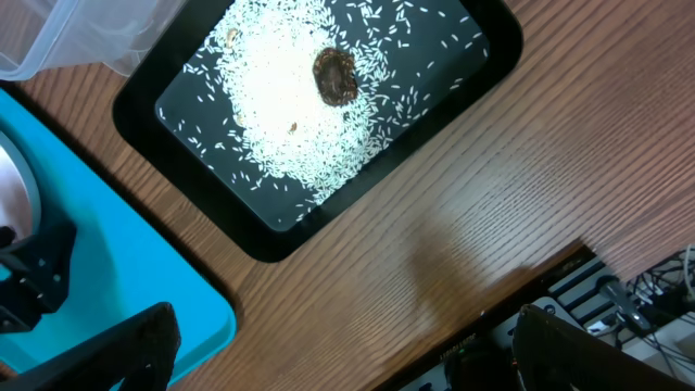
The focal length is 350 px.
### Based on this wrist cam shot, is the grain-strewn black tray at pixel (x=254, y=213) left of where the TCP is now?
Yes.

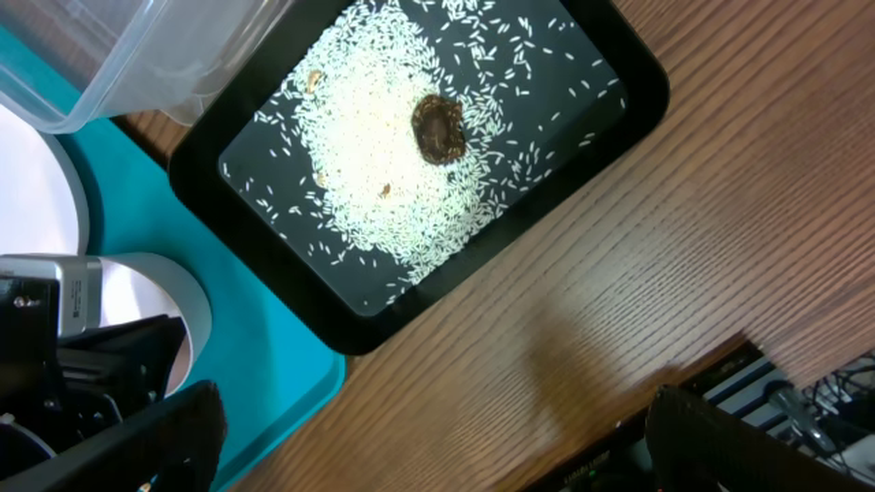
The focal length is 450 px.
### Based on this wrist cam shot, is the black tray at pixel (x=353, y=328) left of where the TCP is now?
Yes.

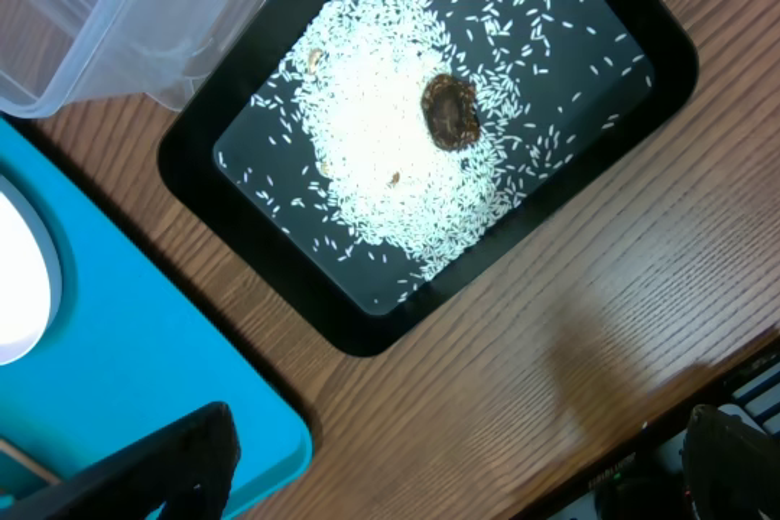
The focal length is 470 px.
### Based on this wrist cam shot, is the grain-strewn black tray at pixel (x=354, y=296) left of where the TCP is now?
Yes.

